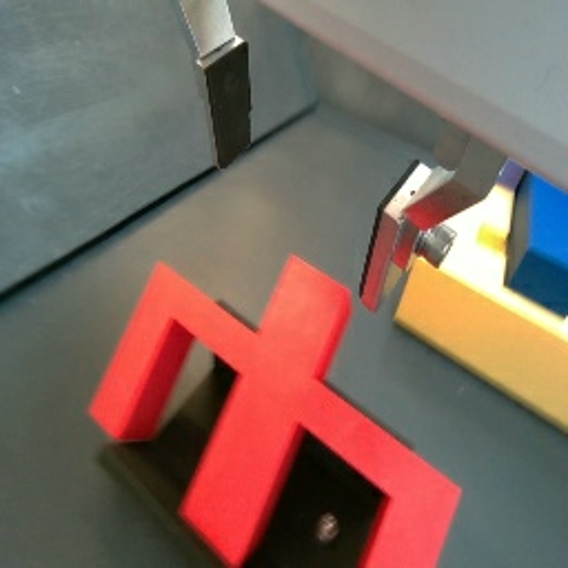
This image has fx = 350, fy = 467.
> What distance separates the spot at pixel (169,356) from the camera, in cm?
18.2 centimetres
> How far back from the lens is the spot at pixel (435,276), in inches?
9.8 inches
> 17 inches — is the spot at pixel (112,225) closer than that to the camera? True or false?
True
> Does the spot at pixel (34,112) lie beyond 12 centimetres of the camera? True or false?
True
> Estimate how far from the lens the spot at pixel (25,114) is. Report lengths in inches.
10.6 inches
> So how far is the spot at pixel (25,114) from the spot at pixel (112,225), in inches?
3.5 inches
